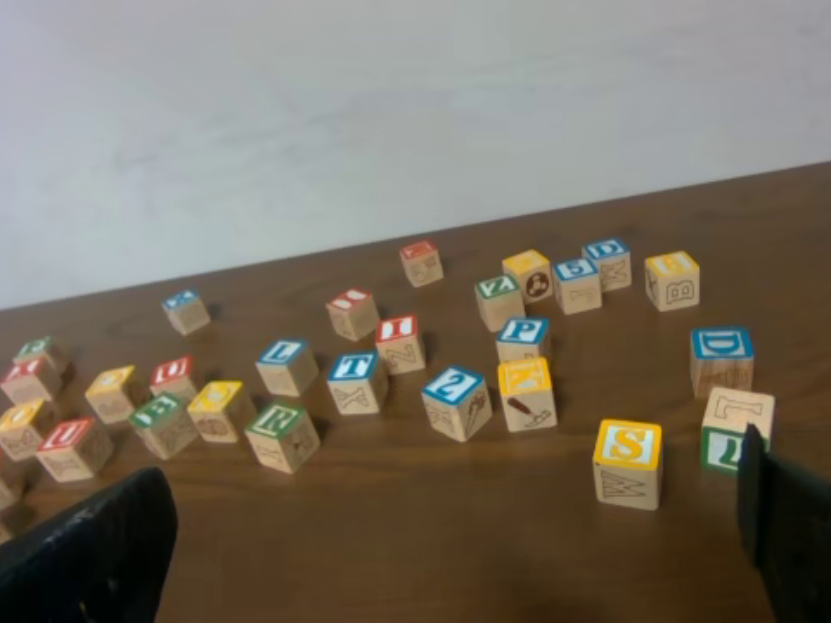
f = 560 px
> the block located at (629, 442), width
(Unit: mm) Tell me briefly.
31 mm or so.
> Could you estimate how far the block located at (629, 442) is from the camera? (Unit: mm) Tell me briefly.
277 mm.
